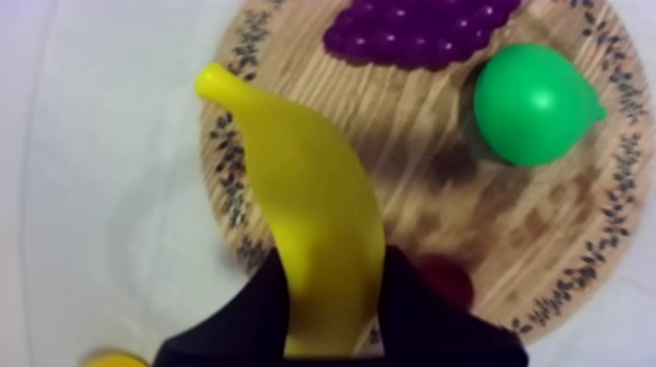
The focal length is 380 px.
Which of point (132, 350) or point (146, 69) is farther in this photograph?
point (132, 350)

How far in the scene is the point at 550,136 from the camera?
0.174m

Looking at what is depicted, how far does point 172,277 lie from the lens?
0.305 m

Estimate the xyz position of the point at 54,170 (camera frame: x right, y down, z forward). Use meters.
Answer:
(-0.281, -0.016, 0.313)

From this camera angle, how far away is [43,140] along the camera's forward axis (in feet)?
1.014

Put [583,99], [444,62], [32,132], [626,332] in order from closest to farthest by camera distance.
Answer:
1. [583,99]
2. [444,62]
3. [626,332]
4. [32,132]

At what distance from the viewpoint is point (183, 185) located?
284 millimetres

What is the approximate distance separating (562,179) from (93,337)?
0.489m

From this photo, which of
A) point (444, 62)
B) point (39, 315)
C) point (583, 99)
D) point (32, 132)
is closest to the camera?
point (583, 99)

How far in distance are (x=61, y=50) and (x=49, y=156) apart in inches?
4.31

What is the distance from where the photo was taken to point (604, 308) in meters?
0.234

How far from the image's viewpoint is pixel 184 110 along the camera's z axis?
271mm

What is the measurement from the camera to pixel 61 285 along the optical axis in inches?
13.69

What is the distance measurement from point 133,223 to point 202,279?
0.269 feet

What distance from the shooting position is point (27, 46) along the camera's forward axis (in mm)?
279

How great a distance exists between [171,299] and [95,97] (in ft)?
0.643

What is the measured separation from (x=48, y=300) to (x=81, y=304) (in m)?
0.077

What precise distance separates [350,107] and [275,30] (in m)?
0.073

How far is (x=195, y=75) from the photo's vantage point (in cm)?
26.4

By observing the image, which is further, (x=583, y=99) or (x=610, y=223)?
(x=610, y=223)

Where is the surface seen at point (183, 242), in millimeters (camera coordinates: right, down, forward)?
(-120, 47, 295)

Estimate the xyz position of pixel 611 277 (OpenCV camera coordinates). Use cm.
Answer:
(22.5, 7.2, 23.0)

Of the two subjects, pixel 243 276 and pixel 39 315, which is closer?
pixel 243 276
